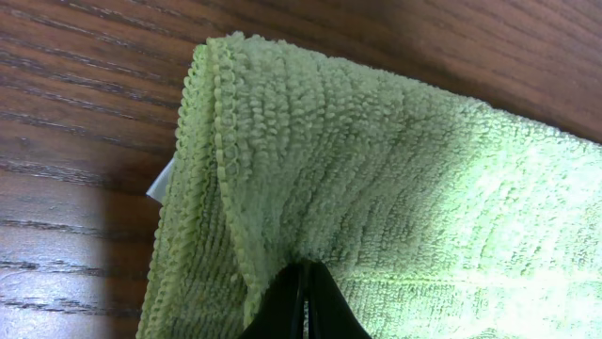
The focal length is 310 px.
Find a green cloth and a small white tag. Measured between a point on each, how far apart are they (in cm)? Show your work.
Green cloth: at (352, 169), depth ≈ 8.8 cm
Small white tag: at (155, 192), depth ≈ 8.0 cm
Gap across the image ≈ 5.3 cm
Depth gap = 8.8 - 8.0 = 0.8 cm
Straight-line distance = √(gap across the image² + depth gap²) = √(5.3² + 0.8²) = 5.4 cm
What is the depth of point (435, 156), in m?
0.097
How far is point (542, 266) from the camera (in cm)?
13.1
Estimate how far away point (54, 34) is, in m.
0.069
